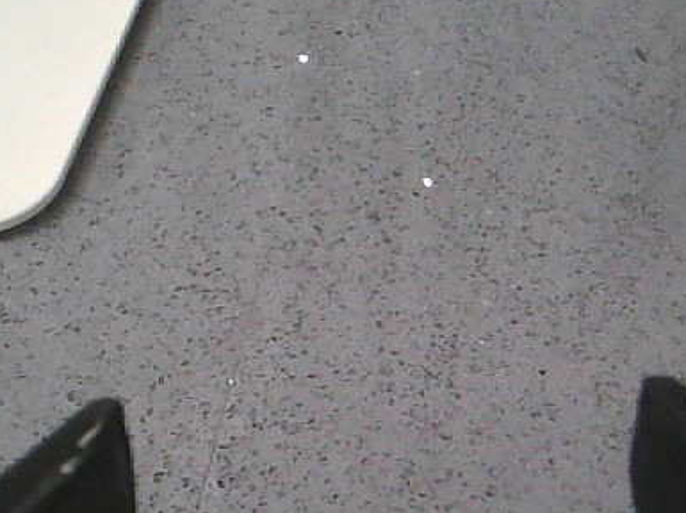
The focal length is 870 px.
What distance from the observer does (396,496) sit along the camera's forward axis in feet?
1.037

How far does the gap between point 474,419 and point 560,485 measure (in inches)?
1.52

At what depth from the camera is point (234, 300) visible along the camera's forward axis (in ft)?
1.181

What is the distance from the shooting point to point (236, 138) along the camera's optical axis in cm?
41.1

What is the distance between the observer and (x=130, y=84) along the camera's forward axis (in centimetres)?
42.8

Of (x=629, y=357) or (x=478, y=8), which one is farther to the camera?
(x=478, y=8)

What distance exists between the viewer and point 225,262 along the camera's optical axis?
371 mm

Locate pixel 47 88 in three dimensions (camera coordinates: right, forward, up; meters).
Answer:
(-0.140, 0.421, 0.080)

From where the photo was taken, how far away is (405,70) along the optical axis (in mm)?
442

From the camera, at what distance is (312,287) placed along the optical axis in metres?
0.365

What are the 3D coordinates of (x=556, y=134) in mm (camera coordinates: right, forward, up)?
(105, 421, 60)

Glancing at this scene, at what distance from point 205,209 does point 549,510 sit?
0.619 ft

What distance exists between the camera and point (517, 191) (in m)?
0.399

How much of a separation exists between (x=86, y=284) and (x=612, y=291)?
0.219m

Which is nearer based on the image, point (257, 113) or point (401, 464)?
point (401, 464)

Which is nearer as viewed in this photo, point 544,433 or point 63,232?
point 544,433

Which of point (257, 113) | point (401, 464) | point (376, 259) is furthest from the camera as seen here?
point (257, 113)

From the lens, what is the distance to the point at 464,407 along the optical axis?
1.103 ft

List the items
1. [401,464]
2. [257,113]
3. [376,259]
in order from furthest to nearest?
[257,113]
[376,259]
[401,464]

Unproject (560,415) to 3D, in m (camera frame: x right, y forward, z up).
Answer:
(0.084, 0.336, -0.061)

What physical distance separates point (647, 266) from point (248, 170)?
183mm

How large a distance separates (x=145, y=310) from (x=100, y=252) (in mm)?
36

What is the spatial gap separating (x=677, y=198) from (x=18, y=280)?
291mm
